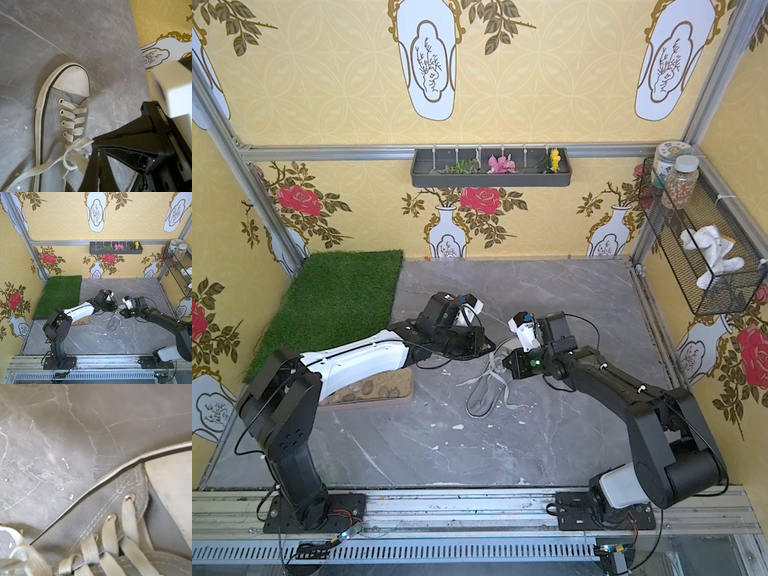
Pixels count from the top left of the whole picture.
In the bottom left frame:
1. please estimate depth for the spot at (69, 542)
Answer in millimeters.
about 156 mm
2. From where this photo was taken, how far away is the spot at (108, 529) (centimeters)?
about 13.5 cm
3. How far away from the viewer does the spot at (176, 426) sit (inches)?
about 7.2 in
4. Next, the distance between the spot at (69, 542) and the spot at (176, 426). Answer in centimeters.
about 11.4 cm
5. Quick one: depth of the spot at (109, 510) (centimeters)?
about 14.8 cm
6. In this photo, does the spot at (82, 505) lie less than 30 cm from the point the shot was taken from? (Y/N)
Y
